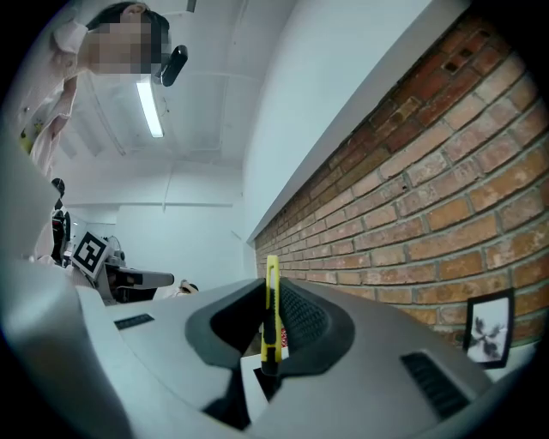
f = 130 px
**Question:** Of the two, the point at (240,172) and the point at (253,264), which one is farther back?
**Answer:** The point at (240,172)

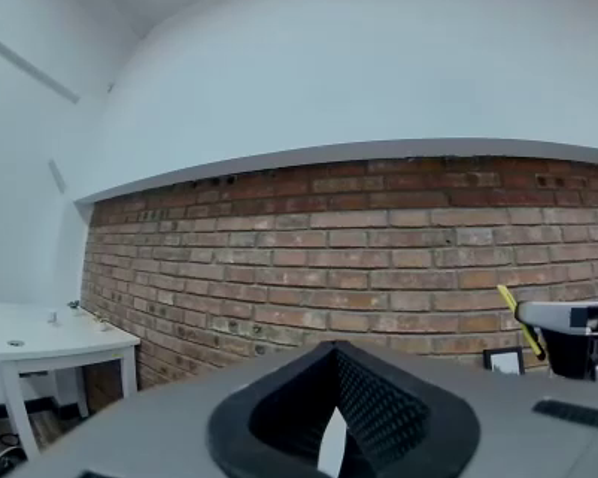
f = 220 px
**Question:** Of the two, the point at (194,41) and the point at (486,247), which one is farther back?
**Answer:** The point at (194,41)

